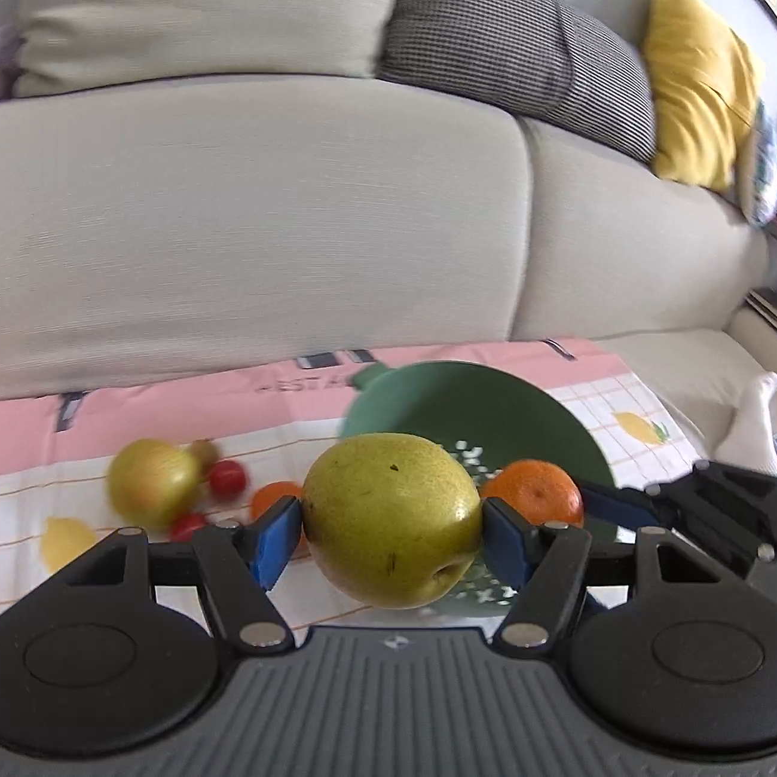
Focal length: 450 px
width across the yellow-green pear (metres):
0.055
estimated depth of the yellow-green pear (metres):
0.120
